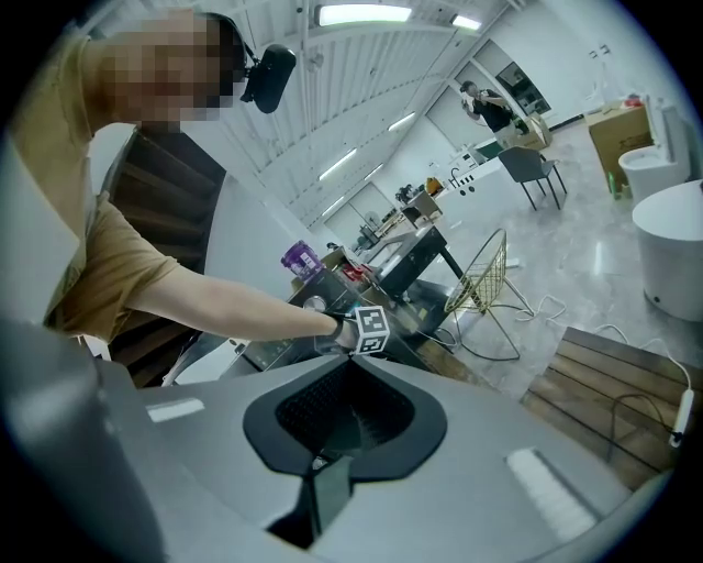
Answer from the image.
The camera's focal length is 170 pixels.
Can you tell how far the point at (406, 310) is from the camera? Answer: That's 100.6 centimeters.
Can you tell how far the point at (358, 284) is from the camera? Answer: That's 109.8 centimeters.
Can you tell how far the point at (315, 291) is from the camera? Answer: That's 46.7 centimeters.
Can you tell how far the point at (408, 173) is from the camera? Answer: That's 585.4 centimeters.
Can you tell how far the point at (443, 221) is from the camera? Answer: That's 337.0 centimeters.
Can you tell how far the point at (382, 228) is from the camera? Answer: That's 559.1 centimeters.
